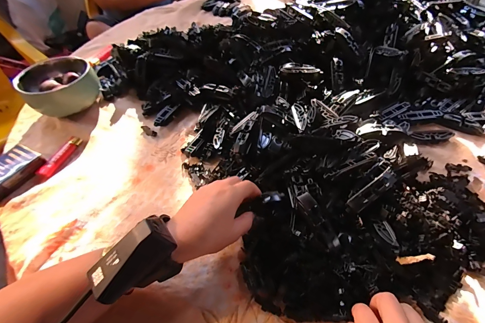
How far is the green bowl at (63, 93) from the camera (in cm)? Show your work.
Endpoints: (12, 85), (100, 85)
Actual size ≈ 16.1 cm
Apparent size = 100 - 12 = 88 px
Focal length ≈ 260 px
Depth = focal length × actual size / apparent size = 260 × 16.1 / 88 = 47.6 cm
